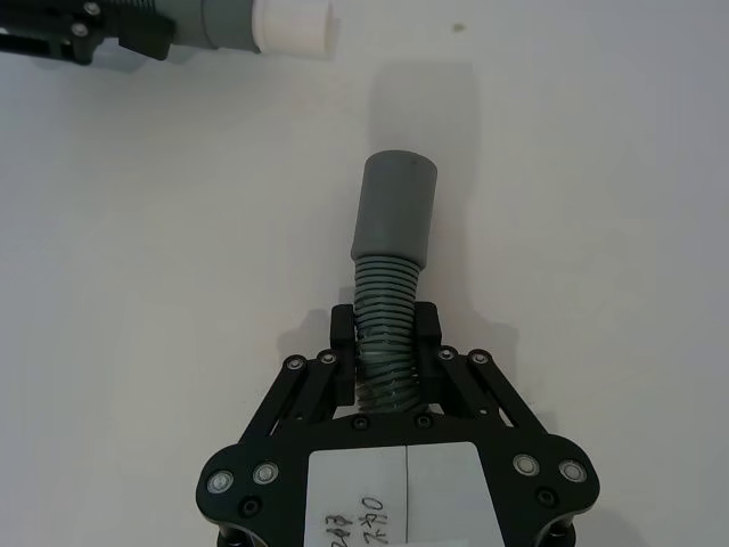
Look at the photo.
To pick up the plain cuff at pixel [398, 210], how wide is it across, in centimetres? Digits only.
2.7
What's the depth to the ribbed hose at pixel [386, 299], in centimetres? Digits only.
16.0
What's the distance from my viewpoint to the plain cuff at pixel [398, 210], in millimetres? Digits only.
163
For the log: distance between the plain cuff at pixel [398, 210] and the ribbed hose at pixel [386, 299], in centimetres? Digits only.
3.3
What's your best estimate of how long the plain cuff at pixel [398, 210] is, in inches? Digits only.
1.6
